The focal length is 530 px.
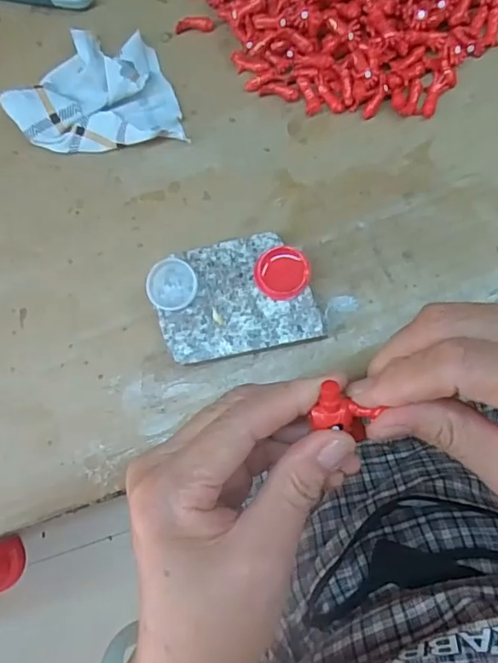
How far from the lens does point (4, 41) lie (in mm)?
335

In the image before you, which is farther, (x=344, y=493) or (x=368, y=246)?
(x=344, y=493)

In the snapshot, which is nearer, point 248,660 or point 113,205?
point 248,660

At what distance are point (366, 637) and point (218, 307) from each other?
0.18 m

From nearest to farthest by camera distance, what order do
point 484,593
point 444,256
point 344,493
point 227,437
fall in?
point 227,437, point 484,593, point 444,256, point 344,493

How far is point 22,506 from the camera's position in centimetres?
30.1

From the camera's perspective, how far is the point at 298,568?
346mm

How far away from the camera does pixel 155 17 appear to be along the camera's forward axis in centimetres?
32.6

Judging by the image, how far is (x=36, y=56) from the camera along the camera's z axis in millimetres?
331

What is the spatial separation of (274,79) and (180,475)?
231 mm

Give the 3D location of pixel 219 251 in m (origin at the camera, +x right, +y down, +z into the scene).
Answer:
(-0.016, -0.042, 0.283)

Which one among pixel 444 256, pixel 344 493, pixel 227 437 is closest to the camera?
pixel 227 437

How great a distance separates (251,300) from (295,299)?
2.3 cm

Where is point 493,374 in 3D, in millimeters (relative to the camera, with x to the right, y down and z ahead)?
(77, 14, 167)

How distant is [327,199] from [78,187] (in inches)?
5.82

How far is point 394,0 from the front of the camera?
0.28 meters

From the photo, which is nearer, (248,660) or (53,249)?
(248,660)

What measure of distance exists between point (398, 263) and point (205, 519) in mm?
176

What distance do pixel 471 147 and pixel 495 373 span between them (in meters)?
0.18

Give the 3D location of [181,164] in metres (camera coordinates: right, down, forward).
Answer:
(-0.040, -0.098, 0.310)

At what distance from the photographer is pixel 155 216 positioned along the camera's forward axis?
1.012 feet

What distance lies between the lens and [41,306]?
311 millimetres

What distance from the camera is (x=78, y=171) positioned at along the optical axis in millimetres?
318
